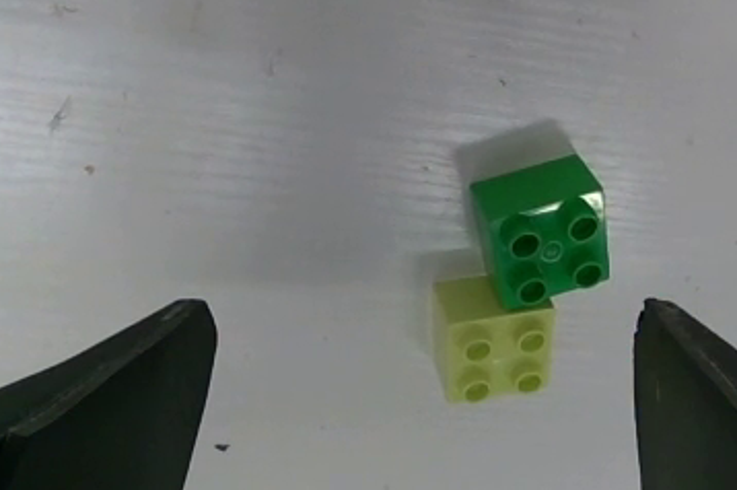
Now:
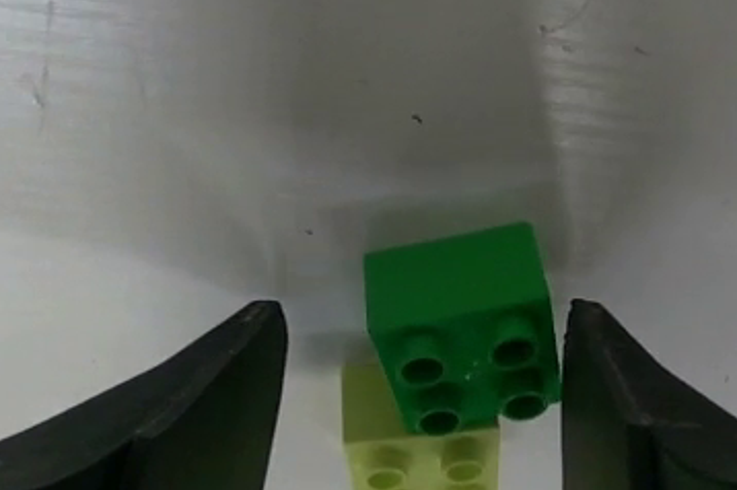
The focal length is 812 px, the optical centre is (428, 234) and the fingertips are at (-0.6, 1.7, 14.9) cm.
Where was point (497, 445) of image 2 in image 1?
[553, 322]
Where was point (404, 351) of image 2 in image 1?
[515, 230]
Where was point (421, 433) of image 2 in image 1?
[510, 309]
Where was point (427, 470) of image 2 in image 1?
[505, 344]
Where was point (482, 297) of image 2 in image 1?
[554, 194]
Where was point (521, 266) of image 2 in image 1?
[576, 177]
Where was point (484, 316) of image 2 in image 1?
[557, 204]
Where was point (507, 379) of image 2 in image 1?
[577, 255]
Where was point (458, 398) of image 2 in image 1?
[545, 272]
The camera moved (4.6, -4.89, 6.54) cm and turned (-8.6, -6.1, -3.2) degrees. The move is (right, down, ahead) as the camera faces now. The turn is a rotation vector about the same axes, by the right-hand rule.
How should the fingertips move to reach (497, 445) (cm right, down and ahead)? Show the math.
Same point in image 1: (553, 322)
Lens distortion: small
With the camera's turn undone = (553, 322) rotated by (8.6, 6.1, 3.2) degrees = (641, 210)
Shift in y = 210 - 445 = -235 px
Pixels from centre = 210 - 234 = -24 px
Depth = (focal length × move down - pixels from centre × move ahead) / shift = (812 × (-4.89) - (-24) × 6.54) / (-235) = (-3970.68 - (-156.96)) / (-235) = -3813.72 / (-235) = 16.2 cm
Right of the camera = (x - centre x) × depth / focal length = (497 - 428) × 16.2 / 812 = 1.4 cm
Down from the camera = (y - centre y) × depth / focal length = (445 - 234) × 16.2 / 812 = 4.2 cm
From the fingertips = (right, down, depth) - fingertips = (1.4, 4.2, 16.2) - (-0.6, 1.7, 14.9) = (2.0, 2.5, 1.3) cm
Between the fingers? no
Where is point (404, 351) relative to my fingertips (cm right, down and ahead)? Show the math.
Same point in image 1: (515, 230)
Lens distortion: small
With the camera's turn undone = (515, 230) rotated by (8.6, 6.1, 3.2) degrees = (609, 113)
Shift in y = 113 - 351 = -238 px
Pixels from centre = 113 - 234 = -121 px
Depth = (focal length × move down - pixels from centre × move ahead) / shift = (812 × (-4.89) - (-121) × 6.54) / (-238) = (-3970.68 - (-791.34)) / (-238) = -3179.34 / (-238) = 13.4 cm
Right of the camera = (x - centre x) × depth / focal length = (404 - 428) × 13.4 / 812 = -0.4 cm
Down from the camera = (y - centre y) × depth / focal length = (351 - 234) × 13.4 / 812 = 1.9 cm
From the fingertips = (right, down, depth) - fingertips = (-0.4, 1.9, 13.4) - (-0.6, 1.7, 14.9) = (0.2, 0.2, -1.5) cm
Between the fingers? maybe
